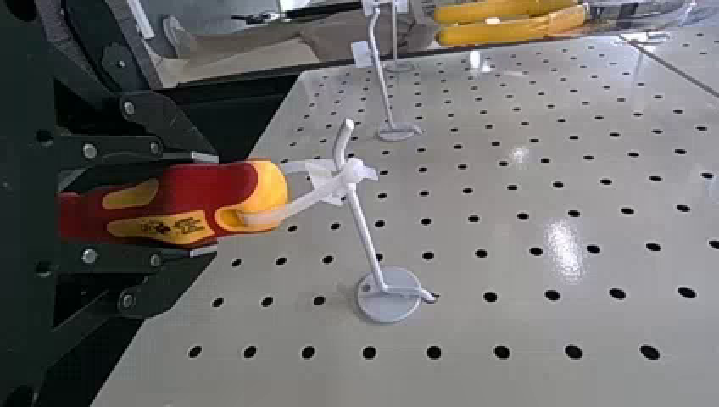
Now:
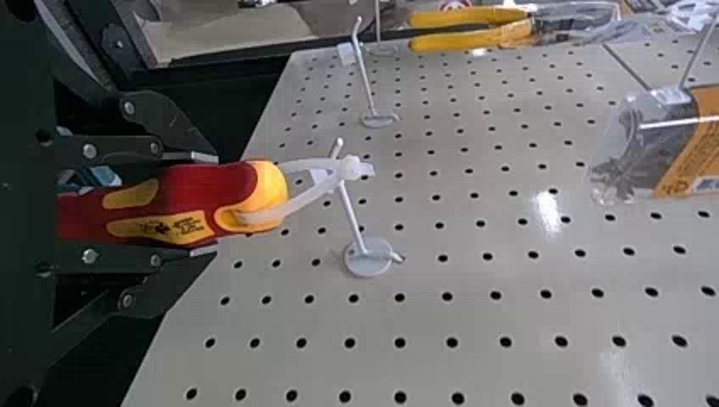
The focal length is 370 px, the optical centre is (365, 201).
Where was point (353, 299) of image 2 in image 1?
[369, 353]
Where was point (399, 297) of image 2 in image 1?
[433, 352]
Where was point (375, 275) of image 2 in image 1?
[398, 320]
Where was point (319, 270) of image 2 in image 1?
[324, 310]
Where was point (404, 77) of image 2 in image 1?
[425, 90]
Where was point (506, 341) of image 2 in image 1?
out of view
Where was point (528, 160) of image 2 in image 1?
[585, 174]
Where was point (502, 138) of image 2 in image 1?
[549, 150]
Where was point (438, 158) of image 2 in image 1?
[471, 173]
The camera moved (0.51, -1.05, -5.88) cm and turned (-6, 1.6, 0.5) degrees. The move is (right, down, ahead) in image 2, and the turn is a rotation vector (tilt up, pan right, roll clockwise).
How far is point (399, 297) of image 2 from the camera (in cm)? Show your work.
Match in image 1: (433, 352)
Lens distortion: small
Without the rotation = (433, 352) rotated by (6, -1.6, -0.5) degrees = (421, 307)
Shift in x = 421 - 399 = 22 px
Pixels from centre = 421 - 365 = 56 px
Depth = (focal length · move right - pixels from centre · move ahead) / shift = (370 · 0.51 - 56 · (-5.88)) / 22 = (188.7 - (-329.28)) / 22 = 517.98 / 22 = 23.5 cm
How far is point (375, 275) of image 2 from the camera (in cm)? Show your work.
Match in image 1: (398, 320)
Lens distortion: small
Without the rotation = (398, 320) rotated by (6, -1.6, -0.5) degrees = (388, 278)
Shift in x = 388 - 375 = 13 px
Pixels from centre = 388 - 365 = 23 px
Depth = (focal length · move right - pixels from centre · move ahead) / shift = (370 · 0.51 - 23 · (-5.88)) / 13 = (188.7 - (-135.24)) / 13 = 323.94 / 13 = 24.9 cm
